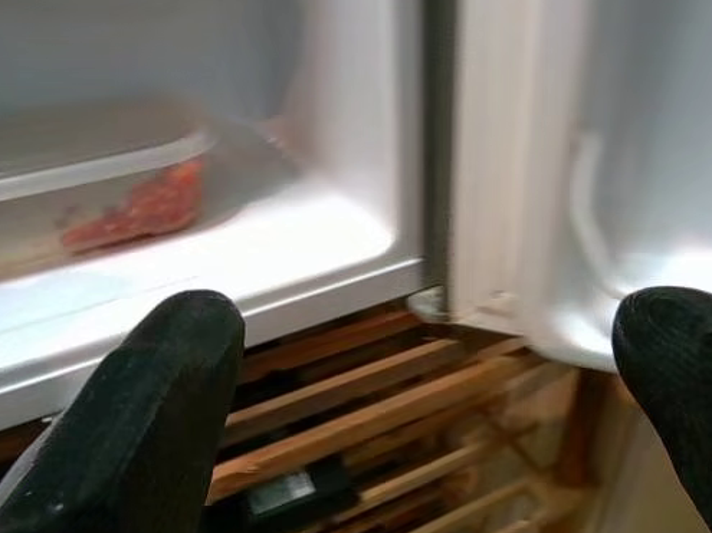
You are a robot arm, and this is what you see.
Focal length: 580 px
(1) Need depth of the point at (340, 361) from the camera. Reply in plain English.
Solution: The estimated depth of the point at (340, 361) from the camera is 35.5cm.
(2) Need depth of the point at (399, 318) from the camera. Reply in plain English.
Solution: The estimated depth of the point at (399, 318) from the camera is 36.5cm.
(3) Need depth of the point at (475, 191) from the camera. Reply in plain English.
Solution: The estimated depth of the point at (475, 191) from the camera is 27.0cm.
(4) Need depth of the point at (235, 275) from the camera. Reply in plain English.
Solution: The estimated depth of the point at (235, 275) from the camera is 33.5cm.
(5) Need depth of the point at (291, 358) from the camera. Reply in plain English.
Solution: The estimated depth of the point at (291, 358) from the camera is 34.1cm.
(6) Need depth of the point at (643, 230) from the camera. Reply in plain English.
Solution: The estimated depth of the point at (643, 230) from the camera is 23.2cm.
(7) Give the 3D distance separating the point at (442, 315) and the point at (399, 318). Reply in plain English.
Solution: The point at (442, 315) and the point at (399, 318) sit about 3.8cm from each other.
